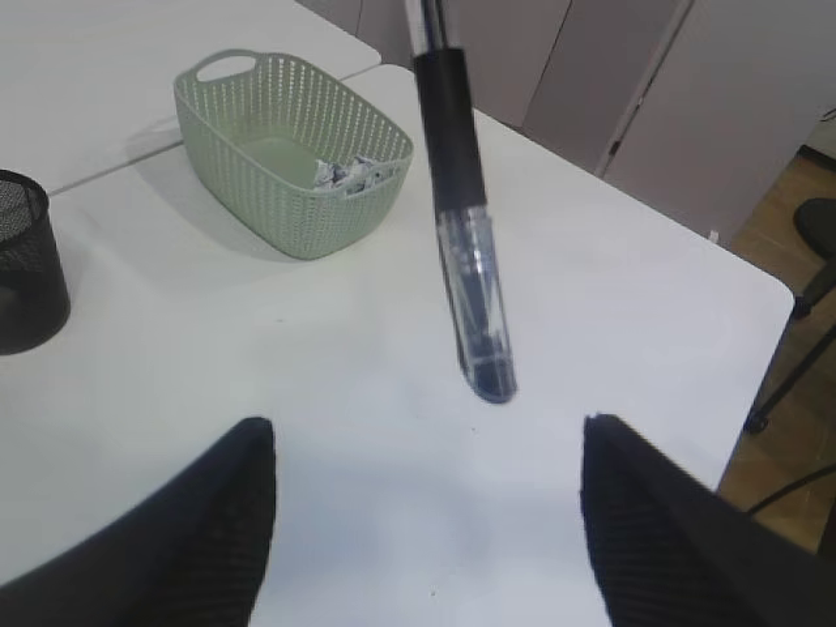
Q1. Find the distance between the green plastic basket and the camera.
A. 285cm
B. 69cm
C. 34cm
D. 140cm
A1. B. 69cm

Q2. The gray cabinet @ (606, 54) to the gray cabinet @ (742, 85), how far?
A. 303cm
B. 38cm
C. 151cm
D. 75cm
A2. B. 38cm

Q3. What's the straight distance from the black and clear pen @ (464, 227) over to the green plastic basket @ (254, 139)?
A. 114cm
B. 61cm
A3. B. 61cm

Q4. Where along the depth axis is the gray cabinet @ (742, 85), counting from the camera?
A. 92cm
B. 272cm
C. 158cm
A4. C. 158cm

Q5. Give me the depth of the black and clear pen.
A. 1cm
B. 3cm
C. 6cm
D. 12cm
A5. D. 12cm

